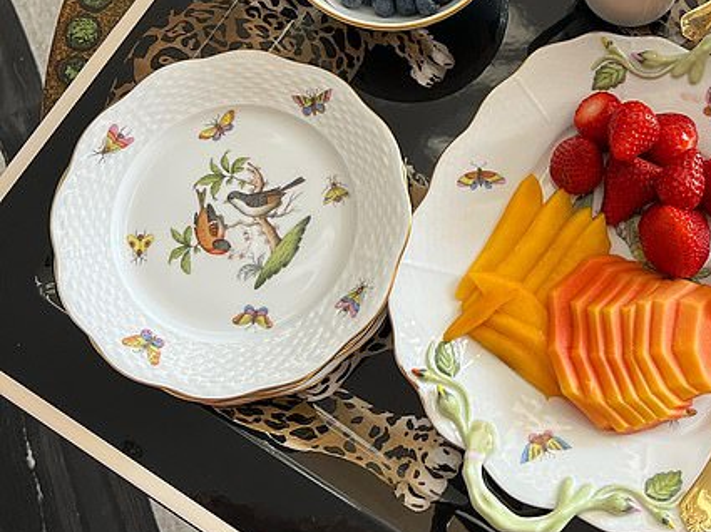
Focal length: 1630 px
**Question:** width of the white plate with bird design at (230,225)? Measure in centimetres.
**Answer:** 20.6

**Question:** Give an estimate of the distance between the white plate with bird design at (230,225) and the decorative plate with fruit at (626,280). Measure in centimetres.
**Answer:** 23.0

